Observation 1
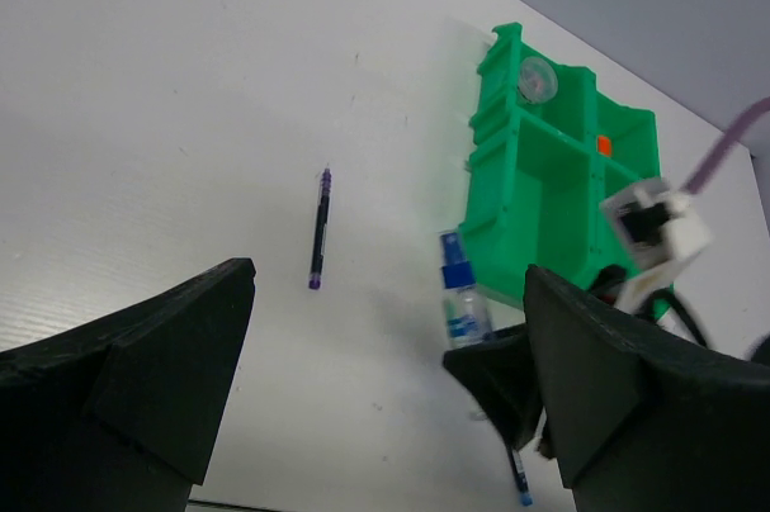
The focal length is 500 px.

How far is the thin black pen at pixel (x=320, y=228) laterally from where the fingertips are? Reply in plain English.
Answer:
My estimate is 7.1 centimeters to the left.
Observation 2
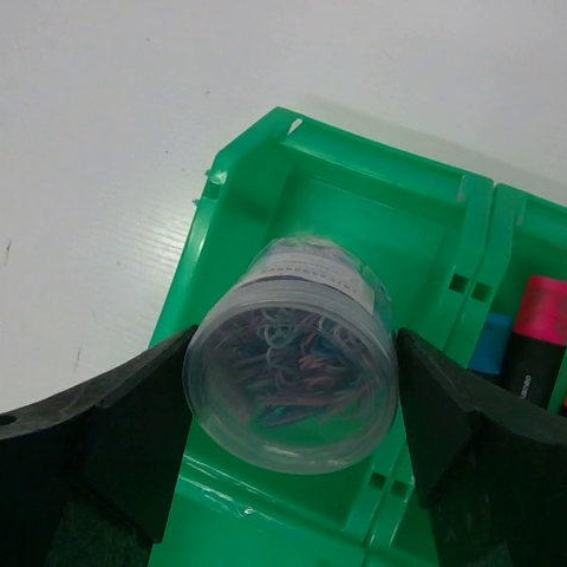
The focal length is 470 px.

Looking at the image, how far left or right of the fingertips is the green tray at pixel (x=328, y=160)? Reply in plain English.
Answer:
It comes to 1.2 centimeters to the right.
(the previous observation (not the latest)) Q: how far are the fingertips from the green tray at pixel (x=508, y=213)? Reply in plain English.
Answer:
Around 32.7 centimeters, I'd say.
